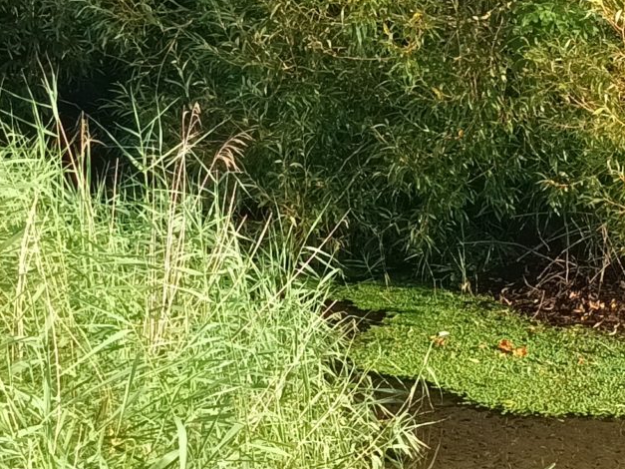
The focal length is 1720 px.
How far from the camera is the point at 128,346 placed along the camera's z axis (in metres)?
4.92

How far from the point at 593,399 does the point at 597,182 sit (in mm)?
1042

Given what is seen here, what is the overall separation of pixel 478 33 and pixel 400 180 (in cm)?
102

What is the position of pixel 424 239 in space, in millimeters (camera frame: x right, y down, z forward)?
(597, 29, 9104)

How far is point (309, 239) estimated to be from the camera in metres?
9.60

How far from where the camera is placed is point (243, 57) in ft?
28.9

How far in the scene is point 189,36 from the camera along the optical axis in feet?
30.6

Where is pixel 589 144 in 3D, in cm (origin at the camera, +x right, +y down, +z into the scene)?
(126, -41, 773)

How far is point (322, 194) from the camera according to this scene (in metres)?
9.18

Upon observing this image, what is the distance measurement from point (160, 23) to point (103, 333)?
464 centimetres

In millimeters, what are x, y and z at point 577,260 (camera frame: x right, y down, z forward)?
(1499, 151, 9609)

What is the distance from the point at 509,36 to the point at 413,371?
1.64 meters

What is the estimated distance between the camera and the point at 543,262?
9.63 m

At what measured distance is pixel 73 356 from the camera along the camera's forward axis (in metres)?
4.78

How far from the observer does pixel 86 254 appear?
5.40m

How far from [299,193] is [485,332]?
4.13ft

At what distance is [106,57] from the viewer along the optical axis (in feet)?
34.5
